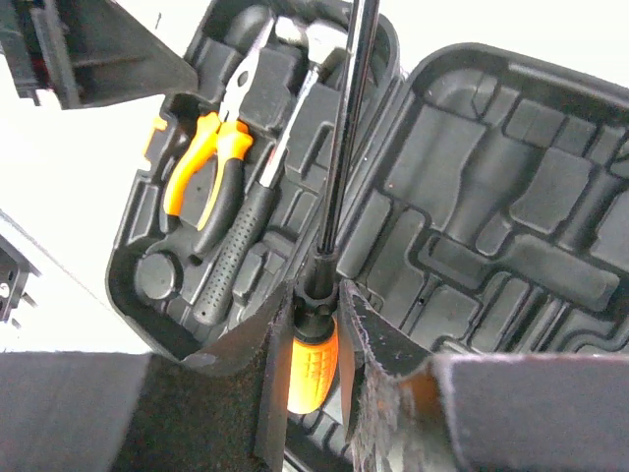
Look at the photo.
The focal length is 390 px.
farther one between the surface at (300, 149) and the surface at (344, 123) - the surface at (300, 149)
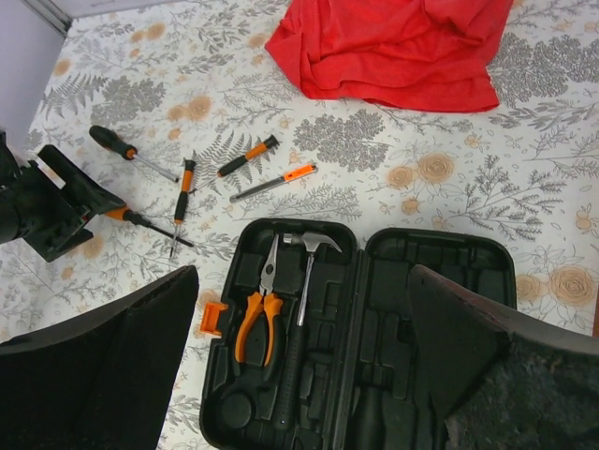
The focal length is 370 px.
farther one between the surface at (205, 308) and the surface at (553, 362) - the surface at (205, 308)
